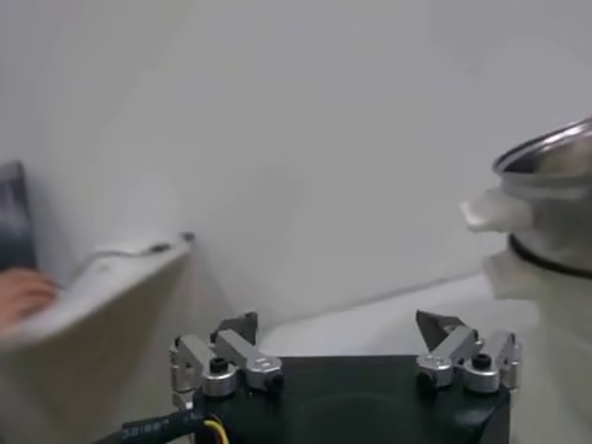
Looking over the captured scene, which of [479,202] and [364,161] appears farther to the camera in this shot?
[364,161]

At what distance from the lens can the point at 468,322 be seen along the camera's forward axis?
0.524 metres

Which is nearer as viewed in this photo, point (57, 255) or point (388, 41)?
point (388, 41)

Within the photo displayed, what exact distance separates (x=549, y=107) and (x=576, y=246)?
0.426 m

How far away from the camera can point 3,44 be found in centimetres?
74.0

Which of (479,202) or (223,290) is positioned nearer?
(479,202)

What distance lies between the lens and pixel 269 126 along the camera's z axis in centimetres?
67.4

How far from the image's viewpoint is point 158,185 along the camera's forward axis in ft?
2.437

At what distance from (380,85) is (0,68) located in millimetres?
691

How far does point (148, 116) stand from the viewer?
0.714 metres

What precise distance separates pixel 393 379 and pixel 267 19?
62.0 centimetres

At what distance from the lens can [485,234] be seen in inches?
25.25

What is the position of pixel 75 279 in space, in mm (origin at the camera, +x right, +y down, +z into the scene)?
(-379, 99, 697)

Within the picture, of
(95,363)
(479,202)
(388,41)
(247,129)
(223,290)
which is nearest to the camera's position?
(479,202)

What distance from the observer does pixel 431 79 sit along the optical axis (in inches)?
23.72

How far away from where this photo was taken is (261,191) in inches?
27.75

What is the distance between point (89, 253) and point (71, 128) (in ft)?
0.795

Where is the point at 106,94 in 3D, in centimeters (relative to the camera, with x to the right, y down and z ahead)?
(-33.6, -22.6, 72.2)

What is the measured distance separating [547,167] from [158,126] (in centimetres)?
60.7

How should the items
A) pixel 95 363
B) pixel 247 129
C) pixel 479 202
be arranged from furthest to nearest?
pixel 95 363, pixel 247 129, pixel 479 202

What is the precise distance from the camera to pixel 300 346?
2.089 feet

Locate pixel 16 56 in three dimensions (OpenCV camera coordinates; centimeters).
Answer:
(-50.5, -29.9, 74.0)

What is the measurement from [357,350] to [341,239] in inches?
7.94
